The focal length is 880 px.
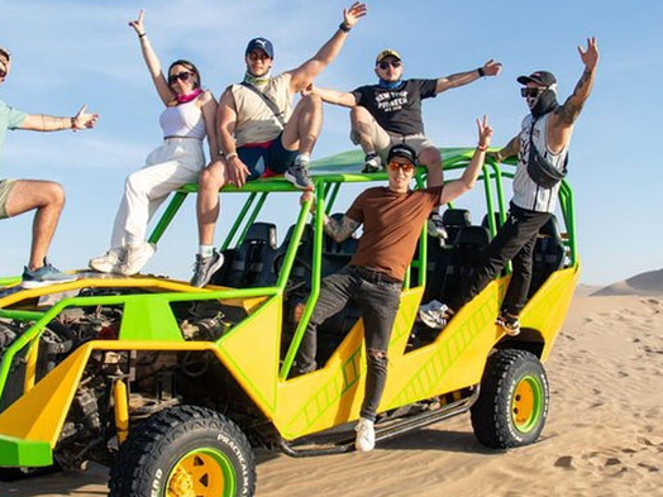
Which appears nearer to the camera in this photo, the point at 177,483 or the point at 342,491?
the point at 177,483

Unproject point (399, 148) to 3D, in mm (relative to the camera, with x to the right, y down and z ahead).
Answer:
(436, -646, 5725)

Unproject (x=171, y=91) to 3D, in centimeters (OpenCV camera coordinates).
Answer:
(-119, -117, 650)

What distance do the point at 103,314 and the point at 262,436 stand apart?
1.21 m

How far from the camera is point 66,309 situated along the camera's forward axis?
519 cm

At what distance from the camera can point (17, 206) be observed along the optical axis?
5737mm

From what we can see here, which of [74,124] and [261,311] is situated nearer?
[261,311]

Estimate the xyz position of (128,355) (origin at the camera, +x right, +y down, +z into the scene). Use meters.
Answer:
(-1.13, 0.60, 4.85)

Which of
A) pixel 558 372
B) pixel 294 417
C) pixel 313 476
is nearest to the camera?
pixel 294 417

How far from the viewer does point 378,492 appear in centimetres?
587

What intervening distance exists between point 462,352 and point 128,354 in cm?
267

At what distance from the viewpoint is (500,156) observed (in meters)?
7.00

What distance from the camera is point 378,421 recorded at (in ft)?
20.1

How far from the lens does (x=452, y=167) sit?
6.90 metres

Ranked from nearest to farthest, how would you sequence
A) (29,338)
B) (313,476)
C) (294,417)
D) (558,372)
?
(29,338)
(294,417)
(313,476)
(558,372)

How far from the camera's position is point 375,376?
18.2ft

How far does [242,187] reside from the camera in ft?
19.2

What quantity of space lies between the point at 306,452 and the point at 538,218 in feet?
8.36

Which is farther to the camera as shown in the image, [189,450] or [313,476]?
[313,476]

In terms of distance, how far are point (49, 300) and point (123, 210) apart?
2.46ft

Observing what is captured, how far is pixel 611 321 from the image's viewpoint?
1776 cm

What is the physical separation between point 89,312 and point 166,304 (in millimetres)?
741

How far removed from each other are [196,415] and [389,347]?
1.58 metres
